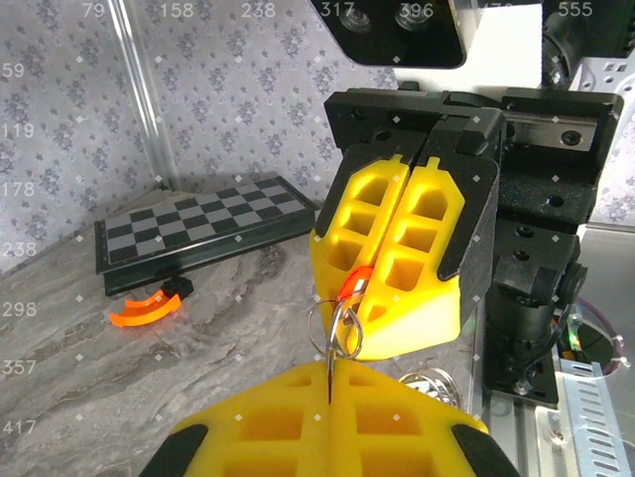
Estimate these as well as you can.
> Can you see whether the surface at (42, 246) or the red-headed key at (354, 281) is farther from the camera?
the surface at (42, 246)
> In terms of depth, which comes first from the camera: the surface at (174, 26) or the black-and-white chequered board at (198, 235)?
the black-and-white chequered board at (198, 235)
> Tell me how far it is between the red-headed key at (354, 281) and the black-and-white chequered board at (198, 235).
544mm
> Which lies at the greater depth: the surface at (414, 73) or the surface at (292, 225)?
the surface at (292, 225)
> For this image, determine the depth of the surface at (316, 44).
689mm
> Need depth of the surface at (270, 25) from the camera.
700mm
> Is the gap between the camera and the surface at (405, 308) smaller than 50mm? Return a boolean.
false
